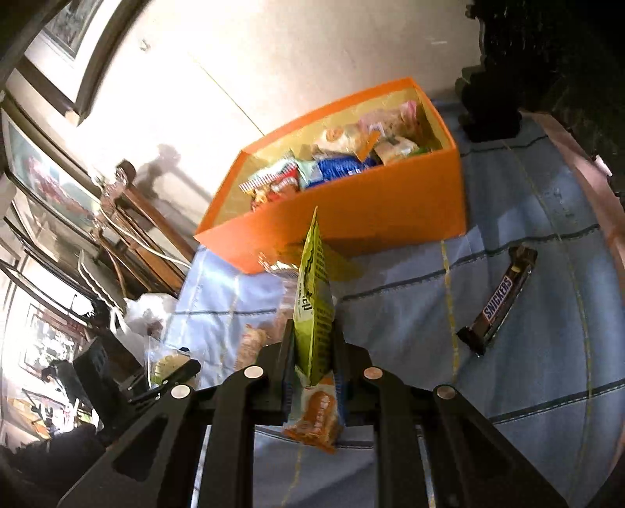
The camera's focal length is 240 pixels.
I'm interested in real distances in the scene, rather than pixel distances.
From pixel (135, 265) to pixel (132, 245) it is 258 mm.
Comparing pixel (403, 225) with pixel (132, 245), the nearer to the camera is pixel (403, 225).
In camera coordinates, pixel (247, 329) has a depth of 282 mm.
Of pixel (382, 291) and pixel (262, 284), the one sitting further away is pixel (262, 284).
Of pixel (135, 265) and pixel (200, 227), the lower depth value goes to pixel (200, 227).
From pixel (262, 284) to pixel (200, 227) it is 125 mm.
